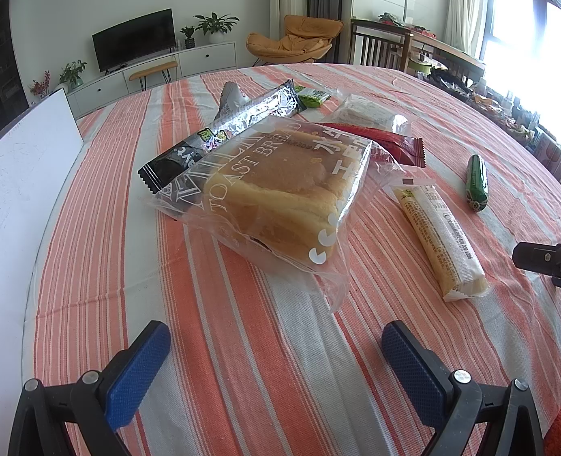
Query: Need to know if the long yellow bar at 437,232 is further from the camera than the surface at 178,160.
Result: No.
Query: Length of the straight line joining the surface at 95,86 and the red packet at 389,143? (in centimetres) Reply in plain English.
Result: Straight-line distance, the surface at 95,86 to the red packet at 389,143: 290.2 cm.
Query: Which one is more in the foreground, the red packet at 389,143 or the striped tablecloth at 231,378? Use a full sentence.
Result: Of the red packet at 389,143 and the striped tablecloth at 231,378, the camera is closer to the striped tablecloth.
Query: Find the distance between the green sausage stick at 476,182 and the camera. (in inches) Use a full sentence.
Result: The estimated depth of the green sausage stick at 476,182 from the camera is 6.7 in.
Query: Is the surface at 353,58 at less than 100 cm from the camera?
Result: No.
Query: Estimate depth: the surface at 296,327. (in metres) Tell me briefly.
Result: The surface at 296,327 sits 0.112 m from the camera.
